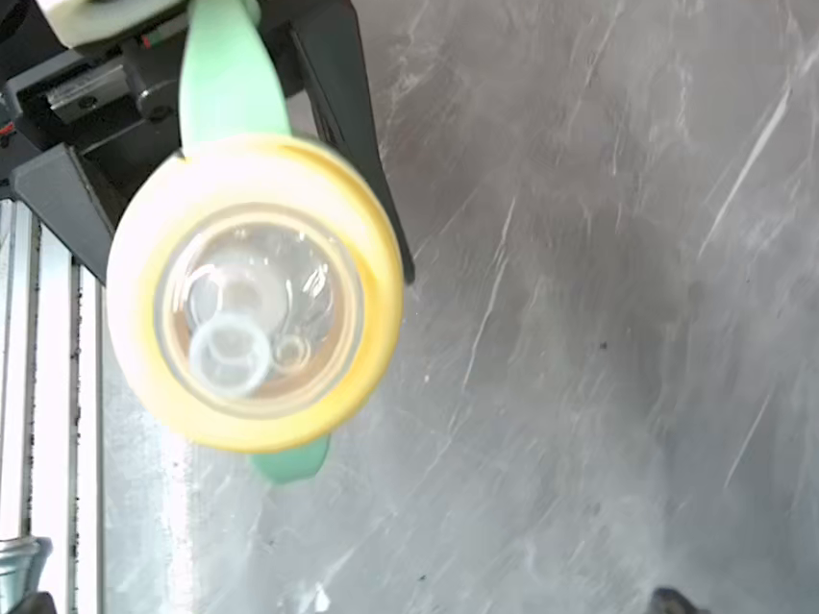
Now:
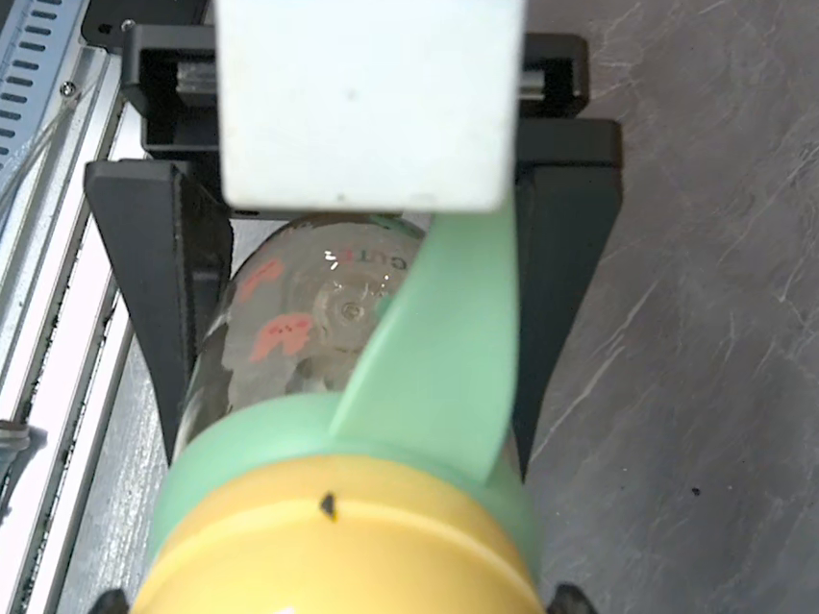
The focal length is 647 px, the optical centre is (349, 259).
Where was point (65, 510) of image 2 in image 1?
[88, 601]
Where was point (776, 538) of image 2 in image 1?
[678, 355]
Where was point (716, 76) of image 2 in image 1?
[505, 30]
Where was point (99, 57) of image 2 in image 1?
[7, 208]
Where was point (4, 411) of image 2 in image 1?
[8, 531]
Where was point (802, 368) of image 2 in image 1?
[649, 217]
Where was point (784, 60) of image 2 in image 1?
out of view
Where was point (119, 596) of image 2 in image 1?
moved
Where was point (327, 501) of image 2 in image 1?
moved
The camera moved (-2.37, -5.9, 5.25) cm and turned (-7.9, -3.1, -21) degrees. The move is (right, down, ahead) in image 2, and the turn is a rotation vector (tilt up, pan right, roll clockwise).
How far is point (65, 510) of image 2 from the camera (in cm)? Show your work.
In image 1: (88, 601)
Lens distortion: small, but non-square pixels can throw off triangulation
Depth by eye ≈ 34.3 cm
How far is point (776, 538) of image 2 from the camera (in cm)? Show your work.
In image 1: (678, 355)
Lens distortion: small, but non-square pixels can throw off triangulation
Depth by eye ≈ 32.3 cm
